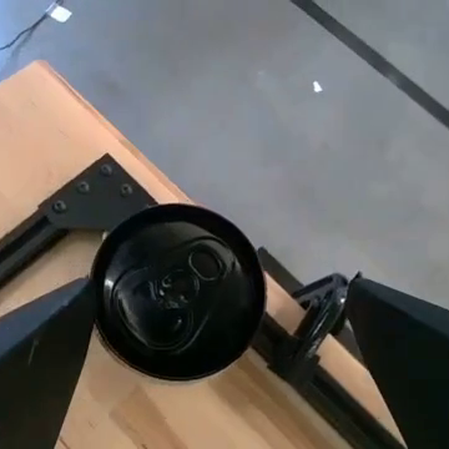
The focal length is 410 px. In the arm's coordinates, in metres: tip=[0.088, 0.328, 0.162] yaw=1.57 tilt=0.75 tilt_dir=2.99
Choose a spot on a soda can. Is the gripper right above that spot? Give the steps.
Soda can: at (178, 291)
Where the gripper would land: (220, 306)
Gap right in the picture ≈ -0.013 m
Gap up in the picture ≈ 0.005 m
Picture right, in the arm's axes = (cos(yaw), sin(yaw)) = (cos(1.57), sin(1.57)) = (0.001, 1.000)
Picture up, in the arm's axes = (-sin(yaw), cos(yaw)) = (-1.000, 0.001)
Move = gap right × picture right + gap up × picture up = -0.013 × (0.001, 1.000) + 0.005 × (-1.000, 0.001) = (-0.005, -0.013) m
New position = tip + move = (0.088, 0.328) + (-0.005, -0.013) = (0.083, 0.315) m
Distance to move = √((-0.005)² + (-0.013)²) = 0.014 m
Lined up (within 0.02 m)? 0.014 < 0.02, so yes
